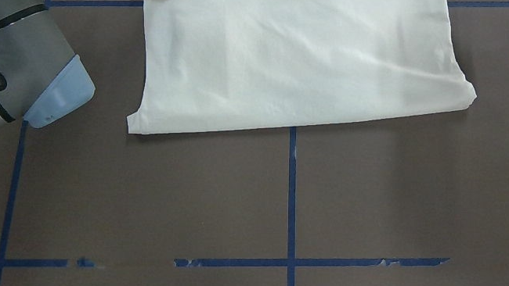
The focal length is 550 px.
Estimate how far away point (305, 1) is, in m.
0.90
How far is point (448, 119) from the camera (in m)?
0.83
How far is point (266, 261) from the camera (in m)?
0.76
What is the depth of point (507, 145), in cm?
81.9
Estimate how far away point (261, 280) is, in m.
0.75
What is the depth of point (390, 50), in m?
0.86
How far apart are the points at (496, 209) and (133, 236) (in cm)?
51.6
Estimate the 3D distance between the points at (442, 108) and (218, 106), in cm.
33.6
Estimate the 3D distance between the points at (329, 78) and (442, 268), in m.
0.31
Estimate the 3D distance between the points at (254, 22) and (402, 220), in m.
0.38
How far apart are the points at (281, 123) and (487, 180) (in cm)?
31.3
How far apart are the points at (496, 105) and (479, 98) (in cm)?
2.9
